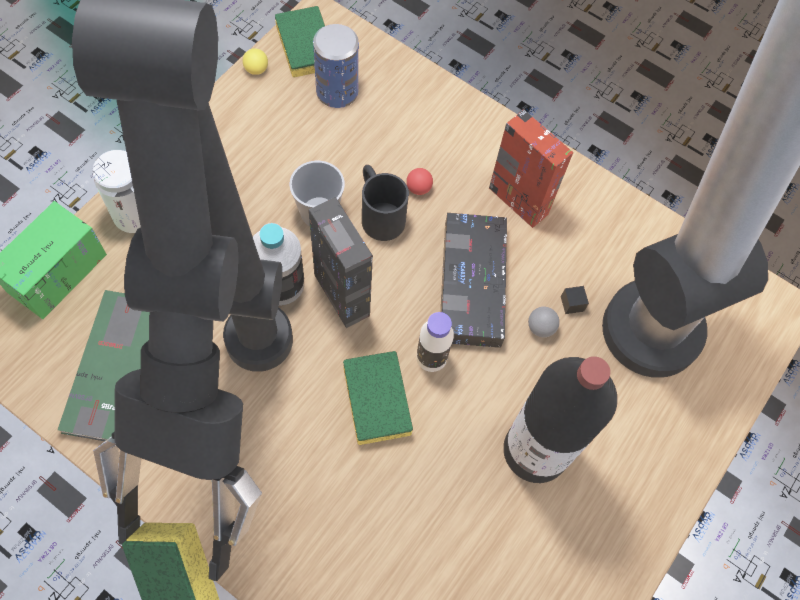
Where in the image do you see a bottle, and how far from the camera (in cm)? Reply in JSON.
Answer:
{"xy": [560, 418], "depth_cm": 92.6}

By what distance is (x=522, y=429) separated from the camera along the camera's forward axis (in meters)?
1.034

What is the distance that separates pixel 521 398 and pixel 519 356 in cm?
6.1

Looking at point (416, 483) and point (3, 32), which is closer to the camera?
point (416, 483)

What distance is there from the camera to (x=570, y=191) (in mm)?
1330

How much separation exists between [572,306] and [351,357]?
315mm

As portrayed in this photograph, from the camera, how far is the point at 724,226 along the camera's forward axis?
928mm

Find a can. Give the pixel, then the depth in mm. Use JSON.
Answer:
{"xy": [336, 65], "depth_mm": 1274}

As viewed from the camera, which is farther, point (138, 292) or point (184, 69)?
point (138, 292)

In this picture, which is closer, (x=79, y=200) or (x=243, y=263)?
(x=243, y=263)

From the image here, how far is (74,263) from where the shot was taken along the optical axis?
1189 millimetres

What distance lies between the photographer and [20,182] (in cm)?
227.9

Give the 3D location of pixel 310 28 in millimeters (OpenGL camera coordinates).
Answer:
(-143, 433, -1401)

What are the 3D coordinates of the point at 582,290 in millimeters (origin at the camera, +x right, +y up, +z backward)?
(256, 13, -1231)

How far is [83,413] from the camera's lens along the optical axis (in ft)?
3.723

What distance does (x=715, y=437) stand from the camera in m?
1.181

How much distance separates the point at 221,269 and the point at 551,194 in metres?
0.662

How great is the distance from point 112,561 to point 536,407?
1.303 metres

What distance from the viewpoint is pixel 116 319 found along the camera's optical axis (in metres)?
1.190
